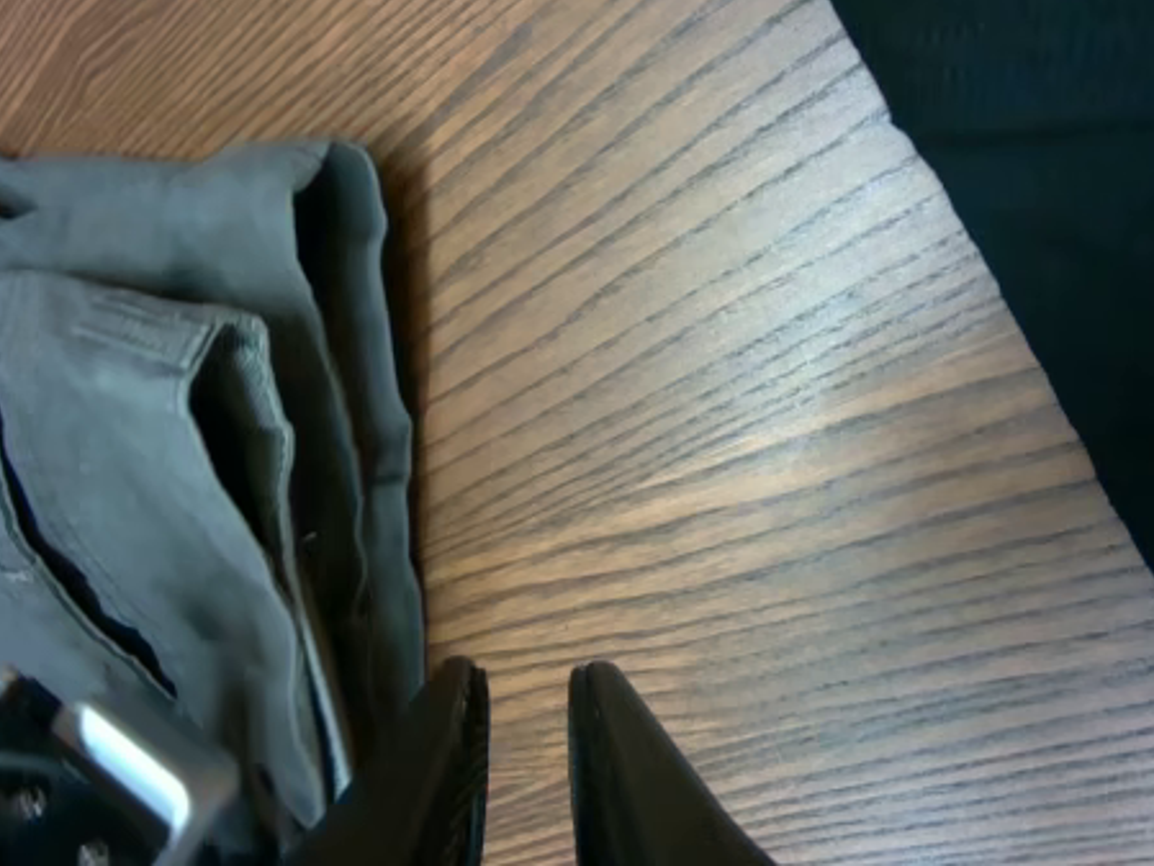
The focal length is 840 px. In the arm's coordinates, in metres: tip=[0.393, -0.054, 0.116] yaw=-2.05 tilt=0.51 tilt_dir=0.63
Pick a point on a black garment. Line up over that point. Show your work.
Black garment: at (1116, 73)
Spot straight below the gripper: (755, 449)
Gap right in the image ~ 0.060 m
Gap up in the image ~ 0.079 m
Image right, in the arm's axes = (cos(yaw), sin(yaw)) = (cos(-2.05), sin(-2.05)) = (-0.461, -0.887)
Image up, in the arm's axes = (-sin(yaw), cos(yaw)) = (0.887, -0.461)
Move = gap right * image right + gap up * image up = 0.060 * (-0.461, -0.887) + 0.079 * (0.887, -0.461) = (0.042, -0.090) m
Goal = tip + move = (0.393, -0.054) + (0.042, -0.090) = (0.435, -0.144) m
Distance to move = sqrt(0.042**2 + (-0.090)**2) = 0.099 m
Lined up to begin with (within 0.02 m)? 0.099 >= 0.02, so no
